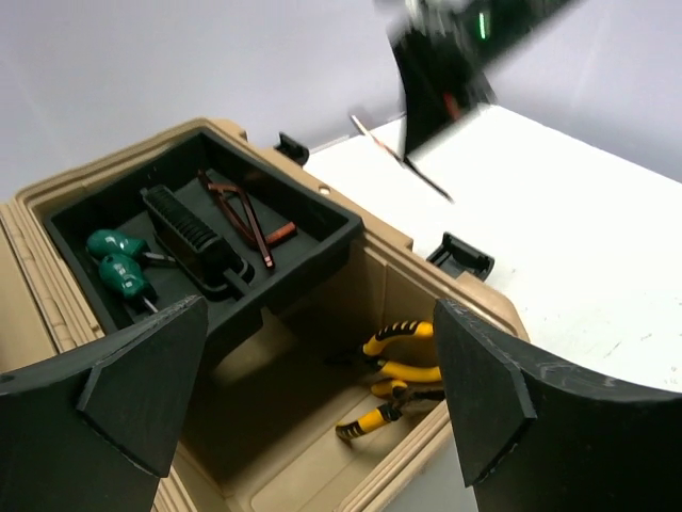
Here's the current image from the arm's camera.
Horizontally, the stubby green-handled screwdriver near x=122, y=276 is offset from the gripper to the left.
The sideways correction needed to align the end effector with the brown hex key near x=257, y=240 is 6.8 centimetres to the left.
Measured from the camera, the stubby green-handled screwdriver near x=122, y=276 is 37.0 centimetres away.
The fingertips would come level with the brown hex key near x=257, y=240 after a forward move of 18.4 centimetres.
